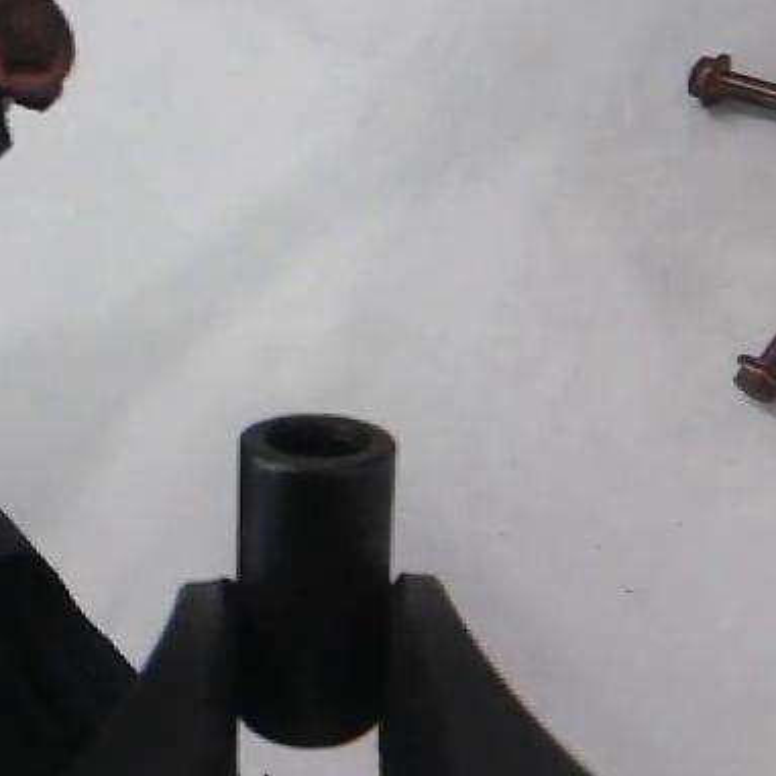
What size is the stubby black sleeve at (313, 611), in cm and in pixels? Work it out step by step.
Physical span ≈ 3.8 cm
Edge pixels: (310, 746), (318, 414)
Span in the image = √((318 − 310)² + (746 − 414)²) = 332 px
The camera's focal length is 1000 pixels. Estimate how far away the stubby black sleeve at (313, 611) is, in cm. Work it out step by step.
Distance = focal length × physical span / span in the image = 1000 × 3.8 / 332 = 11.4 cm
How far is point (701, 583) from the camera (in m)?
0.35
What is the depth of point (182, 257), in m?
0.53
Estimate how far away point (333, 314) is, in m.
0.47
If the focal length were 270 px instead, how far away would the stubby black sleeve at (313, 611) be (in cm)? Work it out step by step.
Distance = focal length × physical span / span in the image = 270 × 3.8 / 332 = 3.1 cm
